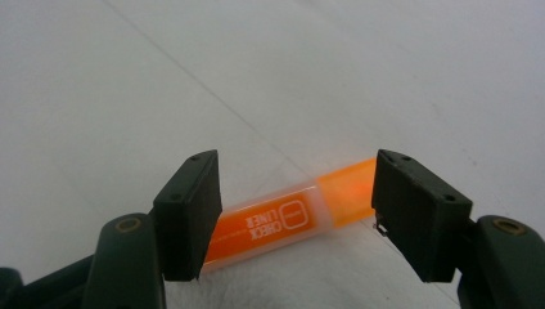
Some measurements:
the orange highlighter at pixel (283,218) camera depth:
0.13 meters
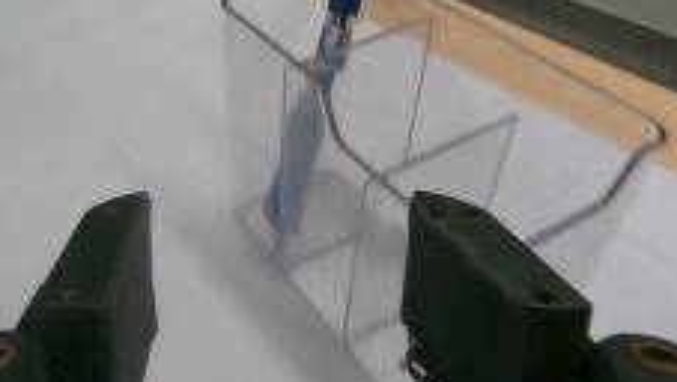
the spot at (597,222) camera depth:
0.18 meters
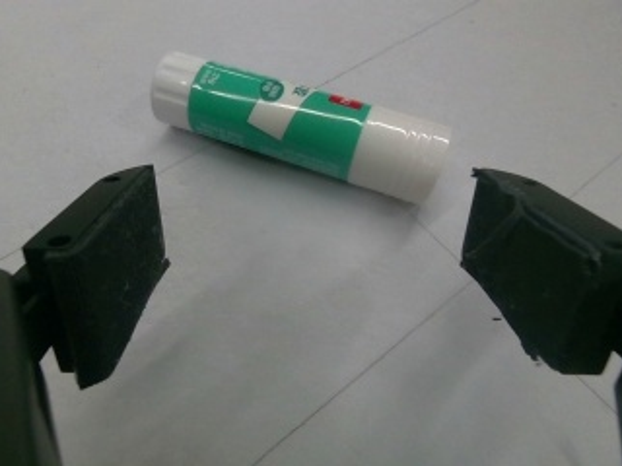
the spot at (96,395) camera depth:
0.11 meters
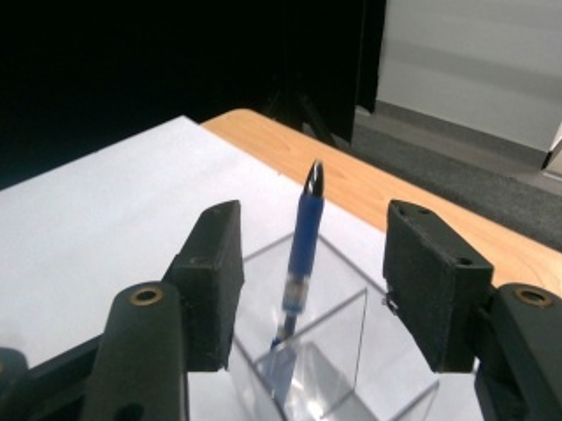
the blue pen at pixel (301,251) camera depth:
0.18 meters
